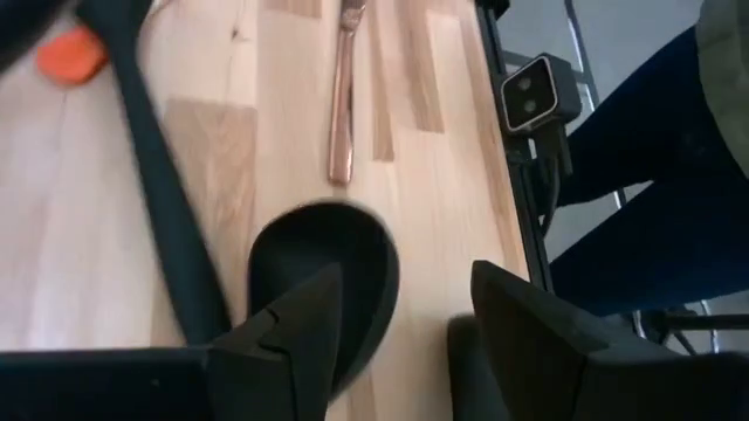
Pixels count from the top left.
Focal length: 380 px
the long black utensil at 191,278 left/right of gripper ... Left
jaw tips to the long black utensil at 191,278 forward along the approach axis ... 61 millimeters
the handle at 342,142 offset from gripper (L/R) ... 33 millimeters to the left
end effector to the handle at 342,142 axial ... 143 millimeters
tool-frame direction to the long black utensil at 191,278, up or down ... Down
